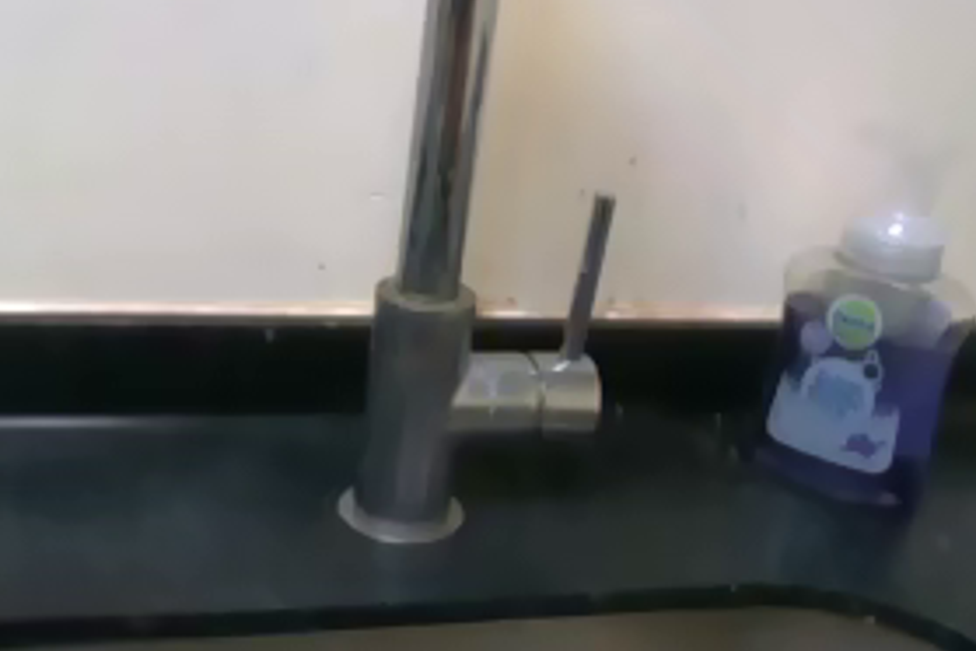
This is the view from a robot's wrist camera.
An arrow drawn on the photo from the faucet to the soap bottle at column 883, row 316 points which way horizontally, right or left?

Right

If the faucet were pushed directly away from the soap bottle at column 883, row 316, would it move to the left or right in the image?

Left

